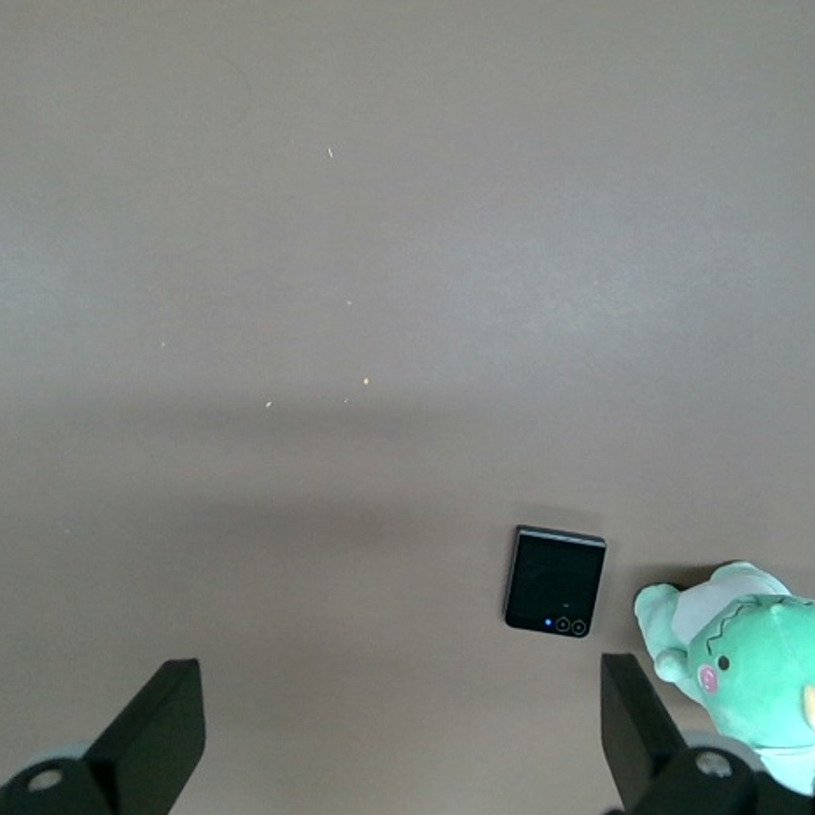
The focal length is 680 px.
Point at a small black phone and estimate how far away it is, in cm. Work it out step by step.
Position in the image: (557, 564)
Edge pixels: (546, 633), (562, 532)
Size in the image = √((562 − 546)² + (633 − 532)²) = 102 px
Physical size ≈ 8.4 cm
Depth = focal length × physical size / size in the image = 680 × 8.4 / 102 = 56.0 cm
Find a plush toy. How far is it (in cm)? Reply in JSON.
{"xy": [763, 656], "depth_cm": 38.7}
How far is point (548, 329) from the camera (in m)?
0.529
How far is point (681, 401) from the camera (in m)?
0.531
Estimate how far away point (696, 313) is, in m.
0.522
